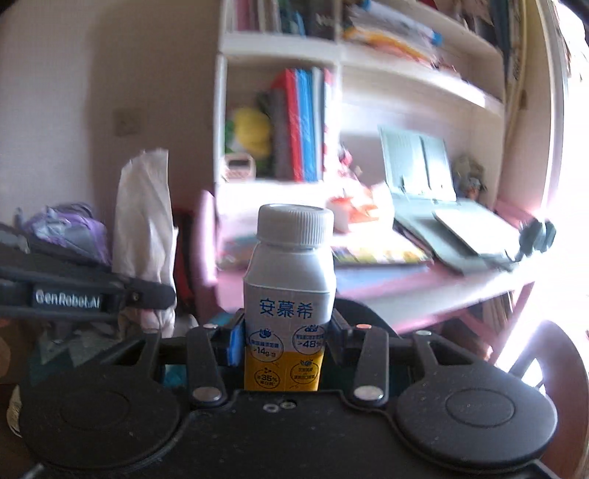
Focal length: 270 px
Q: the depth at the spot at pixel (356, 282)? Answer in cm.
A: 41.0 centimetres
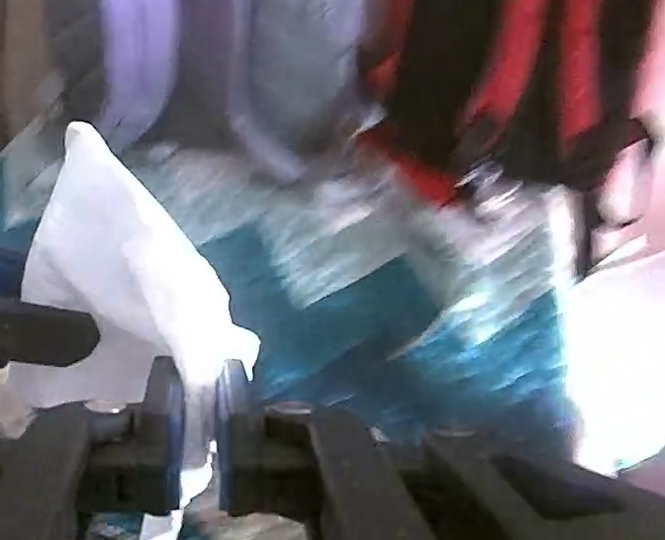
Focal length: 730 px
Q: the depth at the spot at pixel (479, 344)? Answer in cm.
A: 61.1 centimetres
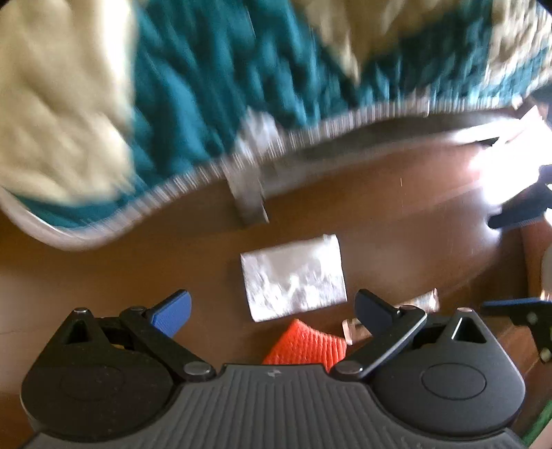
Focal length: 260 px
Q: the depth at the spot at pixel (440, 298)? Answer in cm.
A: 34.1 centimetres
